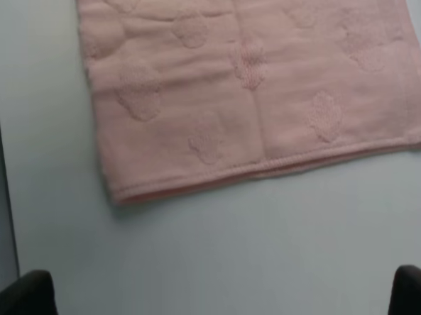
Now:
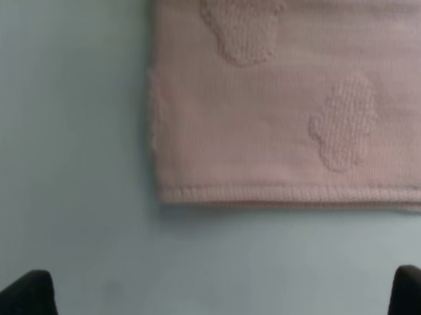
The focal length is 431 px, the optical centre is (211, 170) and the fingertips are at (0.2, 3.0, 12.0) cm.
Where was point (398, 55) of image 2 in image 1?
[226, 97]
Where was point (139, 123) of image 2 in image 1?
[94, 163]
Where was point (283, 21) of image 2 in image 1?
[161, 94]
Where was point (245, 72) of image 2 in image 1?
[147, 123]
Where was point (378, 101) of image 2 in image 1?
[222, 123]
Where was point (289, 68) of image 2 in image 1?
[171, 116]
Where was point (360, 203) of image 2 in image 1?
[227, 178]
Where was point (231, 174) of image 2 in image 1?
[150, 177]
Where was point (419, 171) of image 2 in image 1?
[254, 153]
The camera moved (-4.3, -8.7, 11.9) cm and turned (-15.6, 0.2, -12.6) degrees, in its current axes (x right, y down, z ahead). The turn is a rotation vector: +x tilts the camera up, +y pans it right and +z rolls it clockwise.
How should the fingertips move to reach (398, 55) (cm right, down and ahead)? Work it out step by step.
In image 1: (226, 97)
Lens distortion: small
Corrected for the turn = (226, 97) rotated by (15.6, -0.2, 12.6) degrees = (256, -26)
Parallax in x = 256 - 398 = -142 px
Pixels from centre = 256 - 211 = 45 px
Depth = (focal length * move right - pixels from centre * move ahead) / parallax = (431 * (-4.3) - 45 * 11.9) / (-142) = (-1853.3 - 535.5) / (-142) = -2388.8 / (-142) = 16.8 cm
Right of the camera = (x - centre x) * depth / focal length = (398 - 211) * 16.8 / 431 = 7.3 cm
Down from the camera = (y - centre y) * depth / focal length = (55 - 170) * 16.8 / 431 = -4.5 cm
Offset = (right, down, depth) - fingertips = (7.3, -4.5, 16.8) - (0.2, 3.0, 12.0) = (7.1, -7.5, 4.8) cm
Between the fingers? no
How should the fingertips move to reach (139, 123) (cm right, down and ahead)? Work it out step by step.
In image 1: (94, 163)
Lens distortion: small
Corrected for the turn = (94, 163) rotated by (15.6, -0.2, 12.6) degrees = (104, 15)
Parallax in y = 15 - 123 = -108 px
Pixels from centre = 15 - 170 = -155 px
Depth = (focal length * move down - pixels from centre * move ahead) / parallax = (431 * (-8.7) - (-155) * 11.9) / (-108) = (-3749.7 - (-1844.5)) / (-108) = -1905.2 / (-108) = 17.6 cm
Right of the camera = (x - centre x) * depth / focal length = (139 - 211) * 17.6 / 431 = -2.9 cm
Down from the camera = (y - centre y) * depth / focal length = (123 - 170) * 17.6 / 431 = -1.9 cm
Offset = (right, down, depth) - fingertips = (-2.9, -1.9, 17.6) - (0.2, 3.0, 12.0) = (-3.1, -4.9, 5.6) cm
Between the fingers? no
